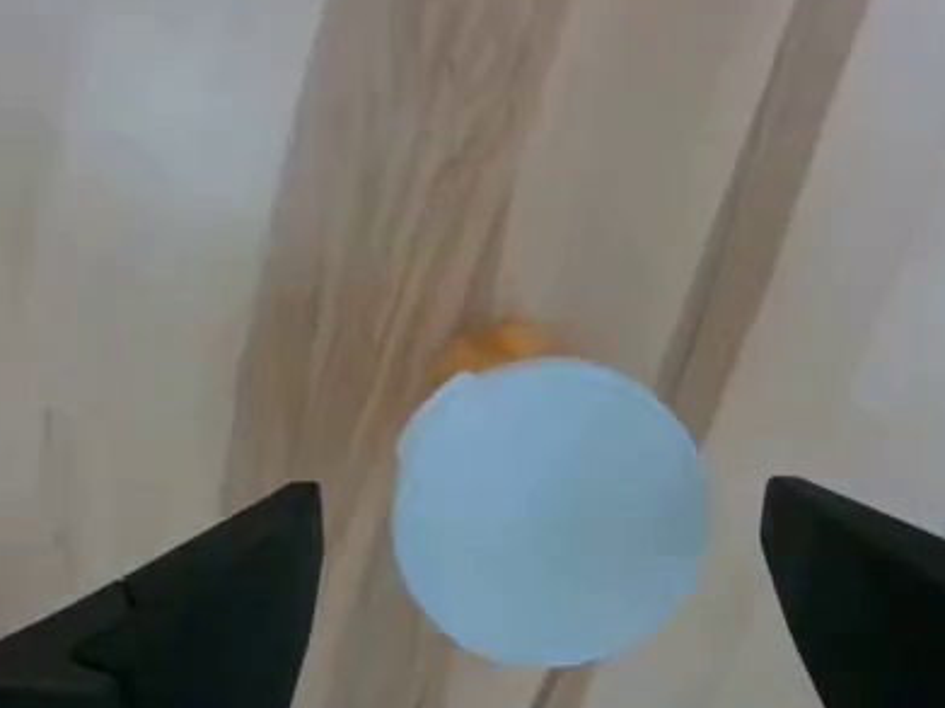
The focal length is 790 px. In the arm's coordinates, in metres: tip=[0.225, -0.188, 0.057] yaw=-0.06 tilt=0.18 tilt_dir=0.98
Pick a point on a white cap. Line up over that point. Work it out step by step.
White cap: pixel (552, 513)
Going straight down, the gripper lands at: (538, 504)
Offset right in the picture ≈ 0.002 m
Offset up in the picture ≈ -0.002 m
Picture right, in the arm's axes = (cos(yaw), sin(yaw)) = (cos(-0.06), sin(-0.06)) = (0.998, -0.060)
Picture up, in the arm's axes = (-sin(yaw), cos(yaw)) = (0.060, 0.998)
Move = offset right × picture right + offset up × picture up = 0.002 × (0.998, -0.060) + (-0.002) × (0.060, 0.998) = (0.002, -0.002) m
Target = tip + move = (0.225, -0.188) + (0.002, -0.002) = (0.227, -0.190) m
Length of the move = √(0.002² + (-0.002)²) = 0.003 m
Lined up before moving (within 0.02 m)? 0.003 < 0.02, so yes
